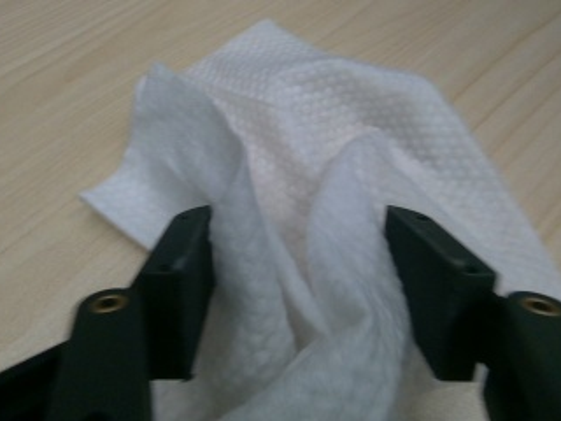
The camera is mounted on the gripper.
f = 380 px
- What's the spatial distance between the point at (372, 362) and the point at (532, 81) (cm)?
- About 13.8 centimetres.
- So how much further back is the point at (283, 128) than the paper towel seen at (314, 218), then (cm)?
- The point at (283, 128) is 2.0 centimetres farther back.
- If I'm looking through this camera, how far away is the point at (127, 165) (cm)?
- It's about 11.3 centimetres away.
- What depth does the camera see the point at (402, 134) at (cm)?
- Estimated at 11.6 centimetres.
